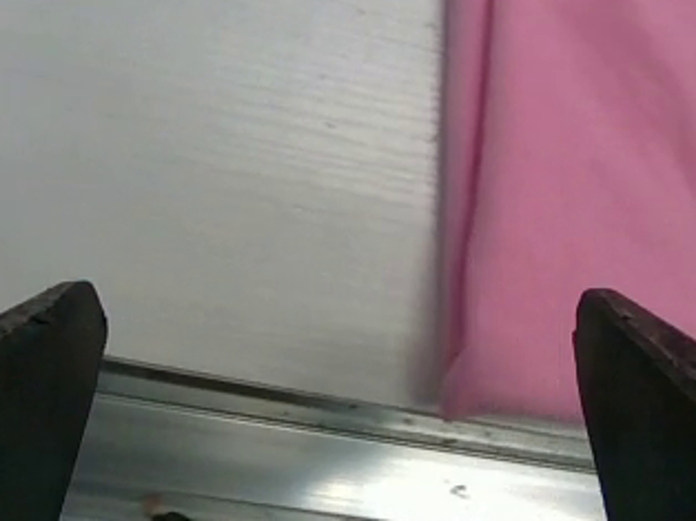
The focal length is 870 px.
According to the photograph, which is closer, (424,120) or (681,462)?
(681,462)

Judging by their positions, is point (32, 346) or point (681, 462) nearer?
point (681, 462)

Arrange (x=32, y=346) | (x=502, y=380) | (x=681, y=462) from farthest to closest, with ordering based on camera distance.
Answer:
1. (x=502, y=380)
2. (x=32, y=346)
3. (x=681, y=462)

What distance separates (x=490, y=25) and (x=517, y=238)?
2.02 inches

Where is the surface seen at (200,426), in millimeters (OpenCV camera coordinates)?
(-34, 39, 207)

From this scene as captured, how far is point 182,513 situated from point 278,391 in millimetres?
35

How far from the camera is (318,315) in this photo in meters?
0.209

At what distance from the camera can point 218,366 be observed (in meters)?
0.205

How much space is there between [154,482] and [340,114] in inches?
3.81

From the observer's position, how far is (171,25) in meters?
0.204

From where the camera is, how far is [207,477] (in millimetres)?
207

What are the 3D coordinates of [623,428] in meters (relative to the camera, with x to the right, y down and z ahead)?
(0.039, 0.024, 0.123)

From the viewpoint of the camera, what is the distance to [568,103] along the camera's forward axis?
0.669 feet

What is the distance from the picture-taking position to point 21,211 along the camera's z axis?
7.77 inches

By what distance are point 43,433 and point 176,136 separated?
93mm

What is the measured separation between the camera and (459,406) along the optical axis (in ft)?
0.651

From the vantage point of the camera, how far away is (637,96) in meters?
0.209

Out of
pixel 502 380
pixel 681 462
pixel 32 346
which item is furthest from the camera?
pixel 502 380

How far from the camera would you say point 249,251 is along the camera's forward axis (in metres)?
0.206

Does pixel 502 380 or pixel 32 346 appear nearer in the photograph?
pixel 32 346

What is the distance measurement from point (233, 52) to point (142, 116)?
2.6 centimetres

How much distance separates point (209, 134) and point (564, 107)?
84 millimetres

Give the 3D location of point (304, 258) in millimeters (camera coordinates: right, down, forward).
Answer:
(-10, -1, 208)
